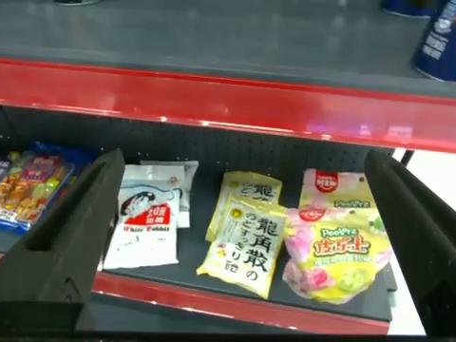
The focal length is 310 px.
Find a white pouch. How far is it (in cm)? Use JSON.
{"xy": [144, 237], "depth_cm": 59.4}
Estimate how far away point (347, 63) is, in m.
0.26
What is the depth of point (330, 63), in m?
0.26
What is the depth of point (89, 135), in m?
0.75
